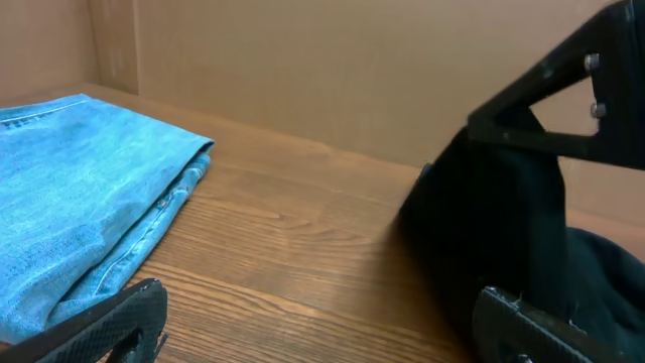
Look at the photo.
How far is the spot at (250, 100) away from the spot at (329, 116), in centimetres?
15.0 cm
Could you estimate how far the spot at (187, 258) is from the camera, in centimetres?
31.5 cm
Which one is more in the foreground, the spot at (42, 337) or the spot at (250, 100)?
the spot at (42, 337)
